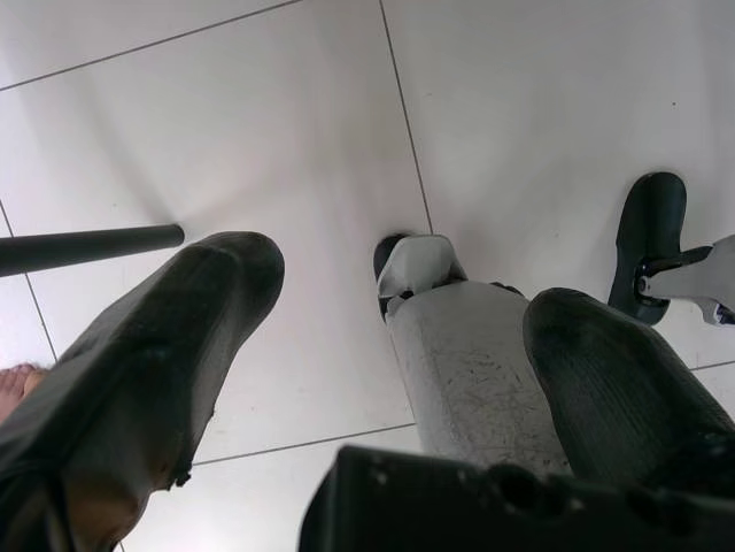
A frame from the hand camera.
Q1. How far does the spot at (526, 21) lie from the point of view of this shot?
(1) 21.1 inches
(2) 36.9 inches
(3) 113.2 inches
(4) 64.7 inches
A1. (1)

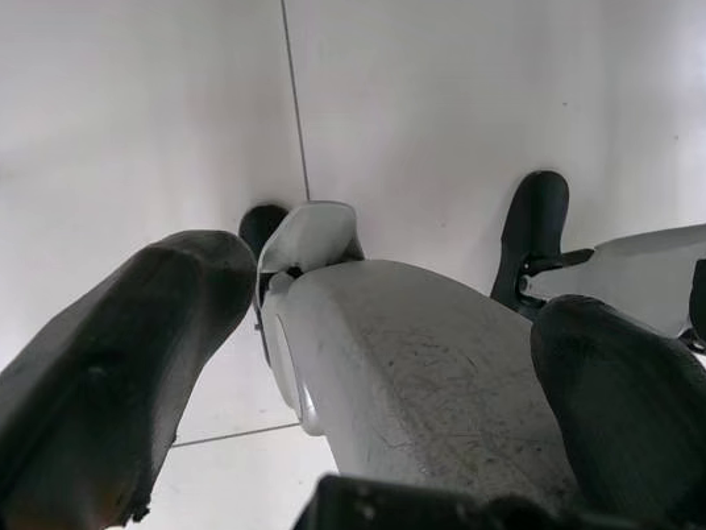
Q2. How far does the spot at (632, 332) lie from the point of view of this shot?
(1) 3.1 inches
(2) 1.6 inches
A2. (1)

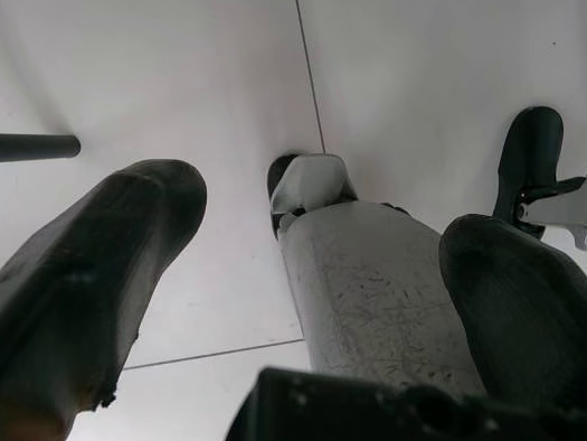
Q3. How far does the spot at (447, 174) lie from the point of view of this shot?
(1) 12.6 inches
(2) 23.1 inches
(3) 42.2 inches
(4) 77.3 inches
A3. (2)

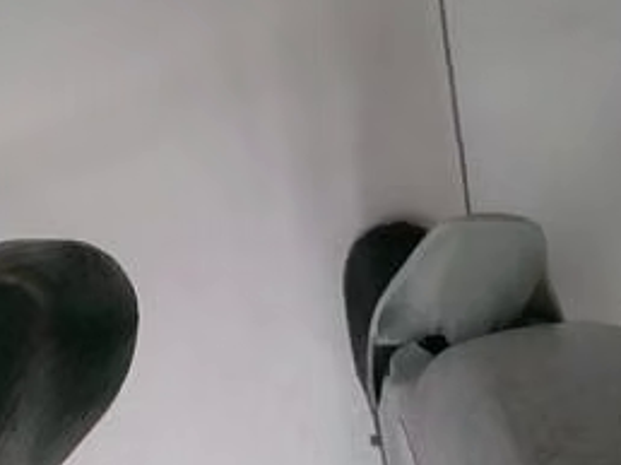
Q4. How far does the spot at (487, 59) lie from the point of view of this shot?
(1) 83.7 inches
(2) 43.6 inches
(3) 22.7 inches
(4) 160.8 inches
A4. (3)

